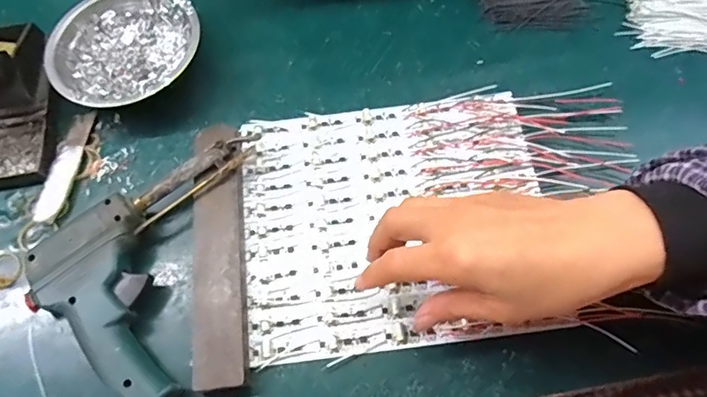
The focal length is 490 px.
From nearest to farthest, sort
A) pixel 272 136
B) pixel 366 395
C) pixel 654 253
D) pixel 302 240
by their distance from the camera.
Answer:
pixel 654 253 → pixel 366 395 → pixel 302 240 → pixel 272 136

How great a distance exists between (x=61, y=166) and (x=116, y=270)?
4.72 inches

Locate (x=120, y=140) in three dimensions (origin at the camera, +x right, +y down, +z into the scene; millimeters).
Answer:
(-198, -50, 419)

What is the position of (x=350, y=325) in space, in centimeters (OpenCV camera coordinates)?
(-0.2, 9.0, 34.7)

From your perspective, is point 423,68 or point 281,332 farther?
point 423,68

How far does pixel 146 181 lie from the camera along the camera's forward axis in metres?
0.41

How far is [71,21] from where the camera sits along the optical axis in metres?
0.42

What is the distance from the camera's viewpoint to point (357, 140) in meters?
0.41

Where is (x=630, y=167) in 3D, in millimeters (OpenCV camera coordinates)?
(216, -24, 384)

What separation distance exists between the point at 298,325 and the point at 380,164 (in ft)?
0.46

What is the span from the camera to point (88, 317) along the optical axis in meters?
0.33

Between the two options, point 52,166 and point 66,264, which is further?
point 52,166

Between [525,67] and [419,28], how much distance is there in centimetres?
10.3

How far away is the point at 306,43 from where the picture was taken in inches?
17.94

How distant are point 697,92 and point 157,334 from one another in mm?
473

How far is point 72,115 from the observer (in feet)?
1.42

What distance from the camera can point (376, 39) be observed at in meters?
0.46

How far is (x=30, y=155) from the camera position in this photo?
410 millimetres

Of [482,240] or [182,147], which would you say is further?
[182,147]

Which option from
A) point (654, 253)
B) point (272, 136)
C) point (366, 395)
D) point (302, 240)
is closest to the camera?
point (654, 253)

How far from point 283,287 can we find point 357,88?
0.19 meters

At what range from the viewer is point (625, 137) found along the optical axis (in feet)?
1.29

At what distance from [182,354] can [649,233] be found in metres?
0.30
